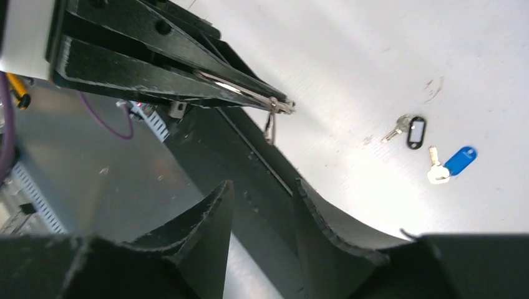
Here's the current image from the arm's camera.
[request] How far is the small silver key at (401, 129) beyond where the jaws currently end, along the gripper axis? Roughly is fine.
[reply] approx. 8 inches
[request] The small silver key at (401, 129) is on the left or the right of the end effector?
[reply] right
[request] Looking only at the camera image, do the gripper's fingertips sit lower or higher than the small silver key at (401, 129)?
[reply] lower
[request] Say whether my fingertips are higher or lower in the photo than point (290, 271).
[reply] higher
